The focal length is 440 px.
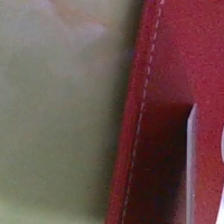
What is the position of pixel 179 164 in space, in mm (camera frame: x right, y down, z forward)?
(20, 15, 127)

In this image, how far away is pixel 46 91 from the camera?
0.322 ft

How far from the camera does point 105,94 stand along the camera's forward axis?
11.1cm

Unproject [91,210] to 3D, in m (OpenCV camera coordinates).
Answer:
(-0.005, 0.025, 0.117)

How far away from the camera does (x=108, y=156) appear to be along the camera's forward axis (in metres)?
0.12

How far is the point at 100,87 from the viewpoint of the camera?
4.32 inches

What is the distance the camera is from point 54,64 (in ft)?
0.32

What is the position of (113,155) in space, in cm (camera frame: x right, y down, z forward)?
(0.1, 1.1, 11.8)

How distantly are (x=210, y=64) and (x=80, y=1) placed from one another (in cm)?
5.0

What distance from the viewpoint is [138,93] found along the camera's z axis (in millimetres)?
110

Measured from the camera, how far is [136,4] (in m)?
0.11

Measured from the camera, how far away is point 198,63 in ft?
0.42

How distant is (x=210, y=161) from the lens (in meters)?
0.14
